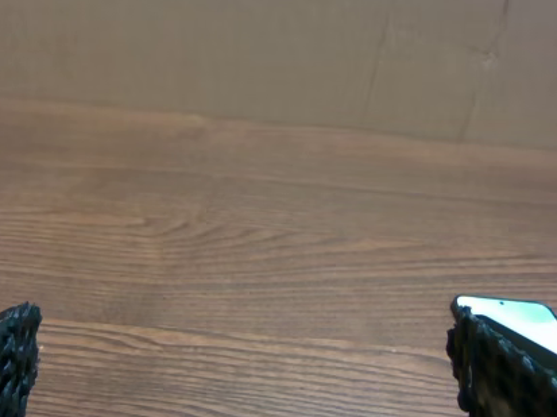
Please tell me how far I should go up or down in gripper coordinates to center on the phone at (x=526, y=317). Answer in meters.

Down 0.161m.

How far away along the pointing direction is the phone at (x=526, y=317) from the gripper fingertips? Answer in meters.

0.172m.

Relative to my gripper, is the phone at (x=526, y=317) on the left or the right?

Right.

